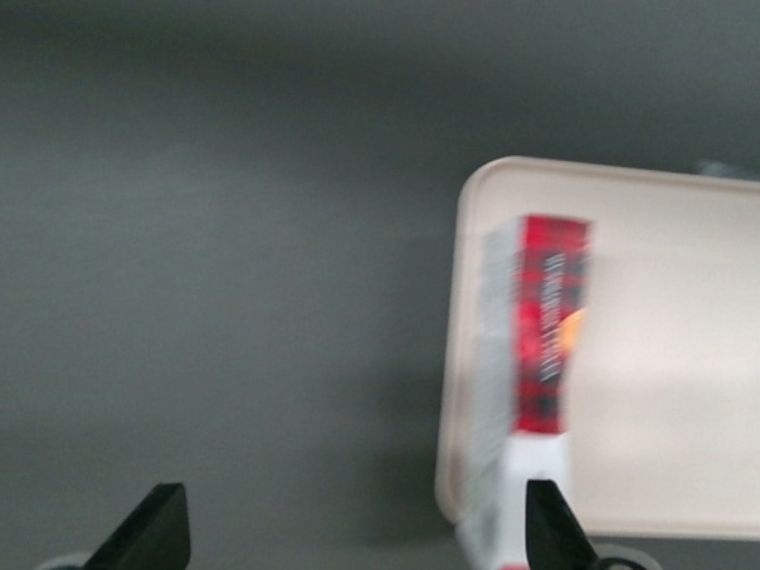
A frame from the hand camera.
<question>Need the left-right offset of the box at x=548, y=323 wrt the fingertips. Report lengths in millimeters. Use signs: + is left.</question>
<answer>-100</answer>
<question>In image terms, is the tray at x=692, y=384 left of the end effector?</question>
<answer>nope</answer>
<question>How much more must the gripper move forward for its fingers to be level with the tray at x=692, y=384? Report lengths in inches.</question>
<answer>10</answer>
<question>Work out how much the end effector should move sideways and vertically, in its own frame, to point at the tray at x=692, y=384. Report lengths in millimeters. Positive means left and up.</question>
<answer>[-238, -56]</answer>
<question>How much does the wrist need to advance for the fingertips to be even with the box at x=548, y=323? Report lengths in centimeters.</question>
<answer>17</answer>
